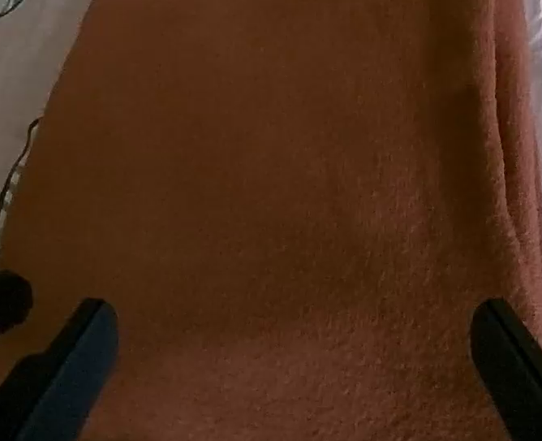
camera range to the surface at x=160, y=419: 6.3 in
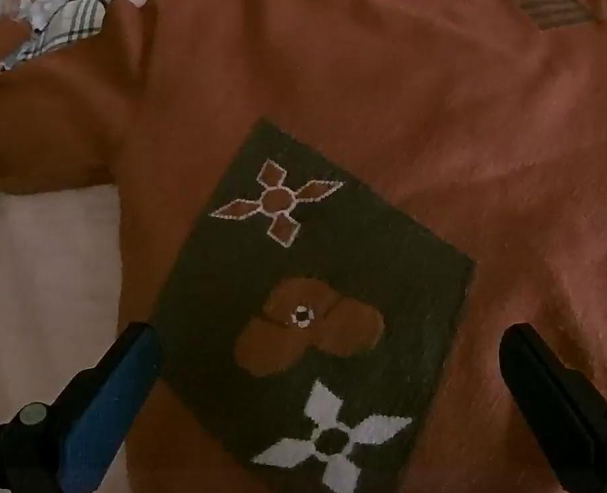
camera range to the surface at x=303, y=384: 7.4 in
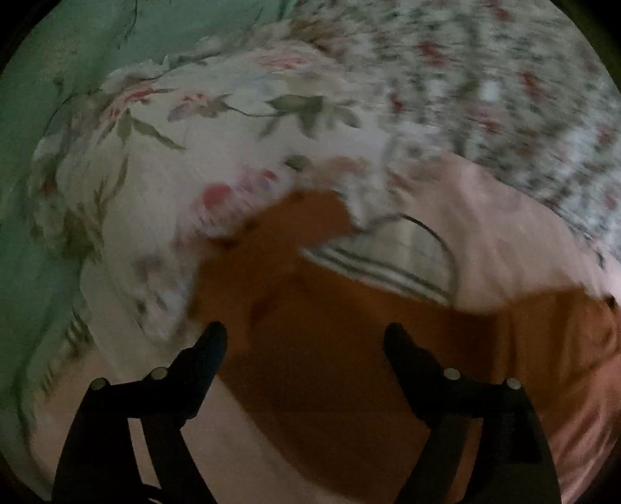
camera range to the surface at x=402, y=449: 5.1 in
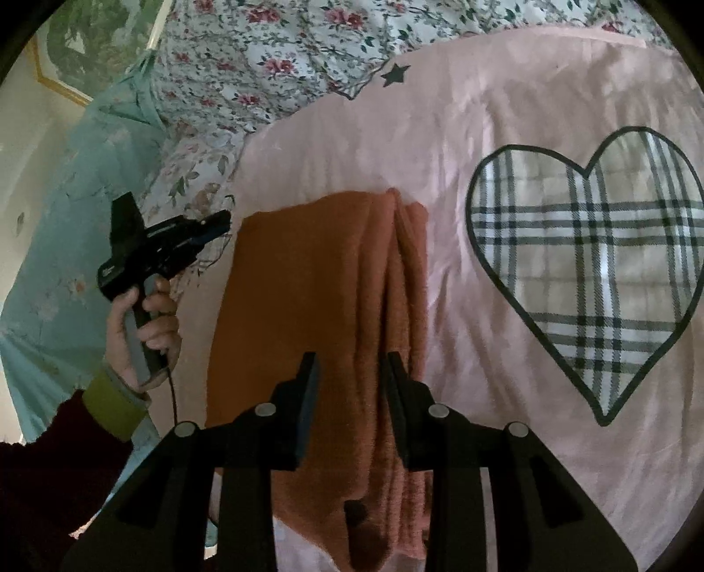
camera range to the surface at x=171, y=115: 17.5 in
